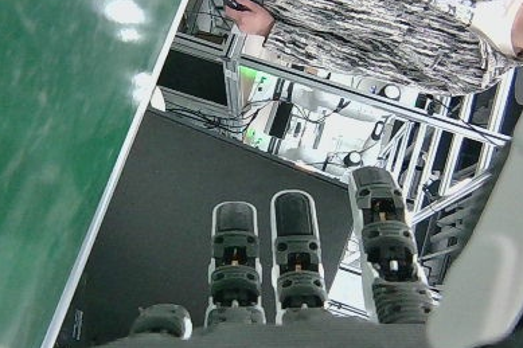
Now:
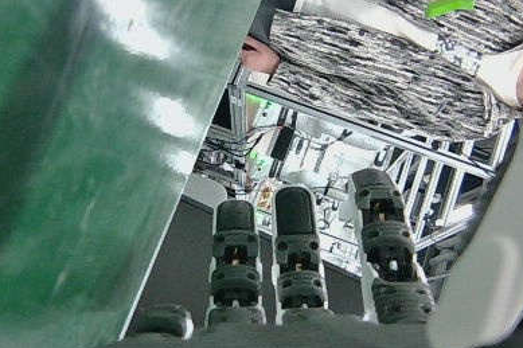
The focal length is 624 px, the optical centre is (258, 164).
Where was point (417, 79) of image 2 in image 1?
[412, 31]
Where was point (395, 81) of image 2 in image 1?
[391, 34]
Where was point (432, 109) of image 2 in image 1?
[428, 61]
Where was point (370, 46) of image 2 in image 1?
out of view
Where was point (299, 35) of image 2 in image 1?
out of view
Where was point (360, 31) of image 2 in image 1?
out of view
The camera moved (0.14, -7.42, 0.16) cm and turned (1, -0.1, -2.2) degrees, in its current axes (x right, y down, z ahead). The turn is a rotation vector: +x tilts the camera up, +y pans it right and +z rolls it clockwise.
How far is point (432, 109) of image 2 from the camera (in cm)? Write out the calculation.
In image 1: (428, 61)
Lens distortion: small
With the camera's turn undone = (428, 61) rotated by (-1, 0.1, 2.2) degrees = (432, 79)
Parallax in y = 79 - 109 = -30 px
Pixels from centre = 79 - 164 = -85 px
Depth = (focal length · move down - pixels from centre · move ahead) / parallax = (624 · (-7.42) - (-85) · 0.16) / (-30) = (-4630.08 - (-13.6)) / (-30) = -4616.48 / (-30) = 153.9 cm
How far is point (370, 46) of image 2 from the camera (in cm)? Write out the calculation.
In image 1: out of view, so can't triangulate
Depth ≈ 149.6 cm
